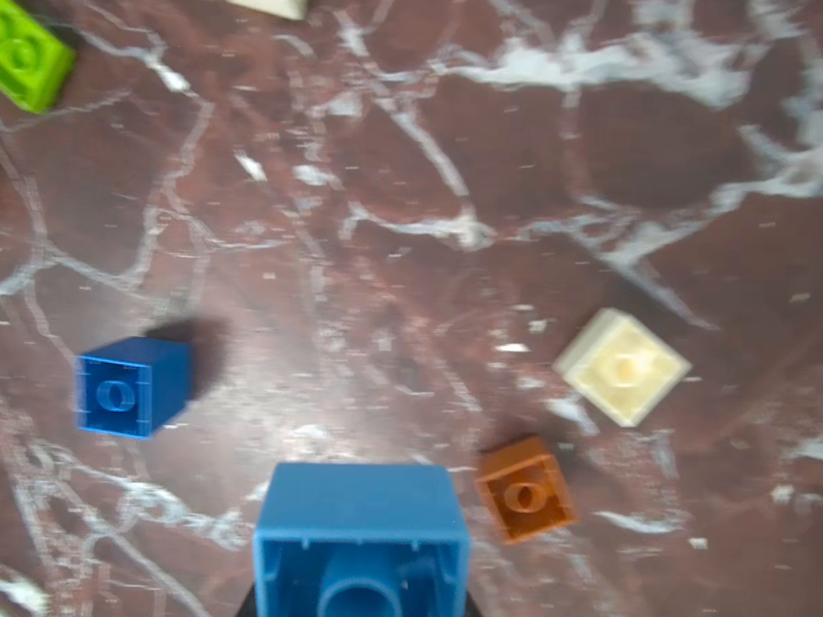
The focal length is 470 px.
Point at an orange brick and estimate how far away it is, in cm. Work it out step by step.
Position in the image: (520, 481)
Edges: (487, 504), (561, 475)
Size in the image = √((561 − 487)² + (504 − 475)²) = 79 px
Physical size ≈ 3.4 cm
Distance from the camera = focal length × physical size ÷ size in the image = 470 × 3.4 ÷ 79 = 20.2 cm
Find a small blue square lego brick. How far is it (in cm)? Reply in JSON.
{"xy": [134, 377], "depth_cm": 21.0}
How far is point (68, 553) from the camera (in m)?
0.270
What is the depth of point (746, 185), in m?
0.190
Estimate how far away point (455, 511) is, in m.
0.073
